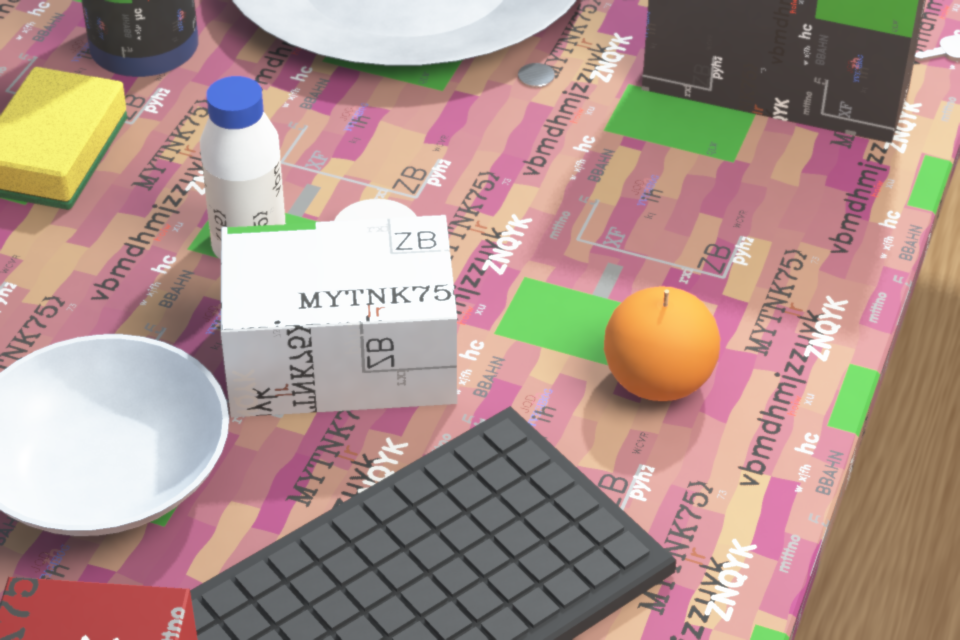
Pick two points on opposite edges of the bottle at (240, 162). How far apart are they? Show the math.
True size ≈ 8.5 cm
Edges: (231, 76), (248, 225)
Size in pixels = √((248 - 231)² + (225 - 76)²) = 150 px
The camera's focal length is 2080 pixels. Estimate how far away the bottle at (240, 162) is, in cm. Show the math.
Depth = focal length · true size / size in pixels = 2080 · 8.5 / 150 = 117.9 cm
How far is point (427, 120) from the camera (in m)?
1.272
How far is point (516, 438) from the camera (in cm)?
106.3
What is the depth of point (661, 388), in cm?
107.7
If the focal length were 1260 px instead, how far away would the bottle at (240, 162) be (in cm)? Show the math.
Depth = focal length · true size / size in pixels = 1260 · 8.5 / 150 = 71.4 cm
